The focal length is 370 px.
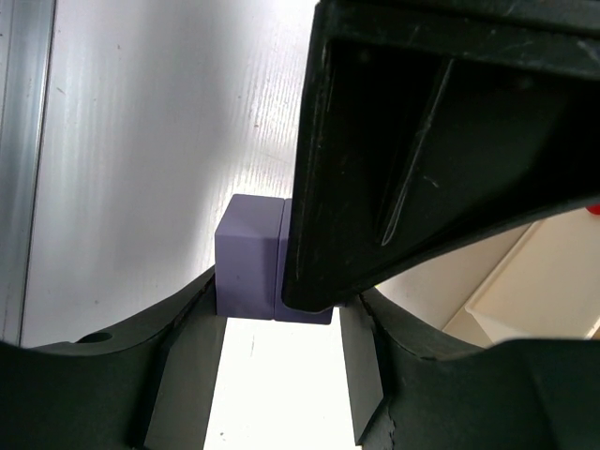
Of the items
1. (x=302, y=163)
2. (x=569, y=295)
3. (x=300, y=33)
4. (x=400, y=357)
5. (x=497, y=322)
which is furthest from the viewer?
(x=300, y=33)

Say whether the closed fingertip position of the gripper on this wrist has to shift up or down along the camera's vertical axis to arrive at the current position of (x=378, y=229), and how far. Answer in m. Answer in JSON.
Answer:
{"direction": "up", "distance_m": 0.017}

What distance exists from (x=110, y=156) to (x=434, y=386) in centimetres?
25.1

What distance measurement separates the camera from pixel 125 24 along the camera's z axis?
236mm

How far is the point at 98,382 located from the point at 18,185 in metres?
0.234

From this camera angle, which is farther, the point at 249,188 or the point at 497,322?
the point at 249,188

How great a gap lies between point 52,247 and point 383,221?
23.3cm

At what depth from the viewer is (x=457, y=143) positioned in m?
0.079

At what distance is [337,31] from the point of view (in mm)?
62

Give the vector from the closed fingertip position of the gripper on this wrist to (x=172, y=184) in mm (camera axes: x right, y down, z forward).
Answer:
(-84, -49, 108)

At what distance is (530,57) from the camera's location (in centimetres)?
6.0

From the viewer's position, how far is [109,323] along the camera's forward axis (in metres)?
0.254

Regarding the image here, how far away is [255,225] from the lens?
0.111 metres

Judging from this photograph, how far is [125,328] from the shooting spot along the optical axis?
81 millimetres

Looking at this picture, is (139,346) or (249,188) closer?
(139,346)

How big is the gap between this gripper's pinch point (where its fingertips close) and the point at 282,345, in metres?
0.173

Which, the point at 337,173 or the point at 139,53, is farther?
the point at 139,53

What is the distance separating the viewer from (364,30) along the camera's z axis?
2.42 inches

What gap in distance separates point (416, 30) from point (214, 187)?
224 mm

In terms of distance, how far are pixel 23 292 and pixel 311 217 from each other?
233 millimetres

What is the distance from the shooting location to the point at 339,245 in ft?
0.320

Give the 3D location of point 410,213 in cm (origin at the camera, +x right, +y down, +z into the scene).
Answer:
(2.7, -0.4, 9.0)

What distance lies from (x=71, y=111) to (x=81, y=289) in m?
0.116

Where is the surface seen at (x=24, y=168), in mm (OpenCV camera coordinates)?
(-172, -39, 226)

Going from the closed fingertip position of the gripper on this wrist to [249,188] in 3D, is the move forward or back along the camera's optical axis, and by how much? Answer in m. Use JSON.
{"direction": "forward", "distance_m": 0.128}

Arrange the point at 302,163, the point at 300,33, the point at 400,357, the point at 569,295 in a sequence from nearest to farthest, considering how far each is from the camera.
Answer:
the point at 400,357
the point at 302,163
the point at 569,295
the point at 300,33

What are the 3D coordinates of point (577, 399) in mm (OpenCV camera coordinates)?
(23, 14, 30)
